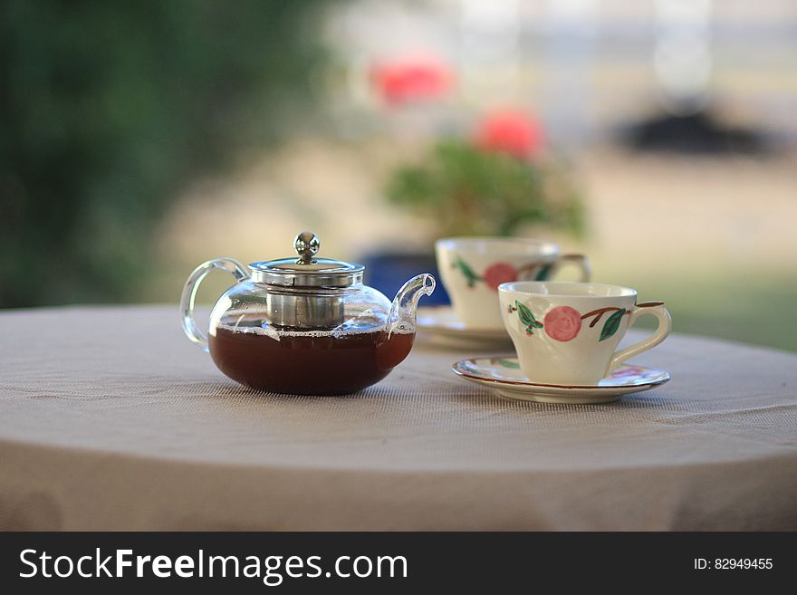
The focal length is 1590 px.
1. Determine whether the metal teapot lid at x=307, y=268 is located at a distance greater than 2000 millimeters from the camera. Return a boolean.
false
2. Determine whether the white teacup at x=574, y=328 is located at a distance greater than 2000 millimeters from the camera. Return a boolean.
false
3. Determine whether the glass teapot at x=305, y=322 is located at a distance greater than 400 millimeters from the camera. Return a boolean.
true
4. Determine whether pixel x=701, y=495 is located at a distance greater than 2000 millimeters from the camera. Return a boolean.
false
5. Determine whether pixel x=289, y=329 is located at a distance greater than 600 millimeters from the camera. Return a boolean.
true
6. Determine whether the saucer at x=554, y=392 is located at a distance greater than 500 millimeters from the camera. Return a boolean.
true
